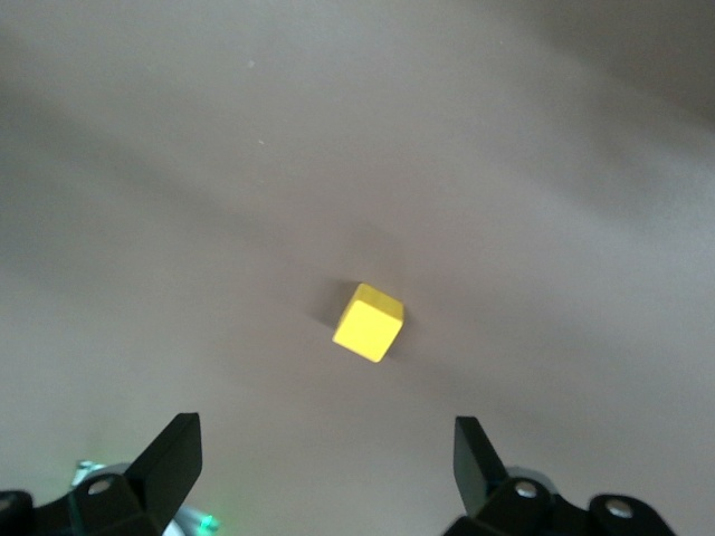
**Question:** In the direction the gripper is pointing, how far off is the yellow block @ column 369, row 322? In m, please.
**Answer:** 0.238

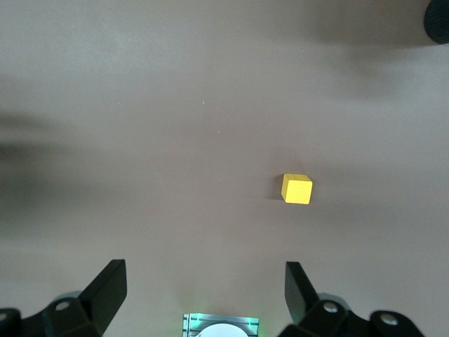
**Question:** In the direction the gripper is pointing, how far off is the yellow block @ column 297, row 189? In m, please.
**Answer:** 0.384

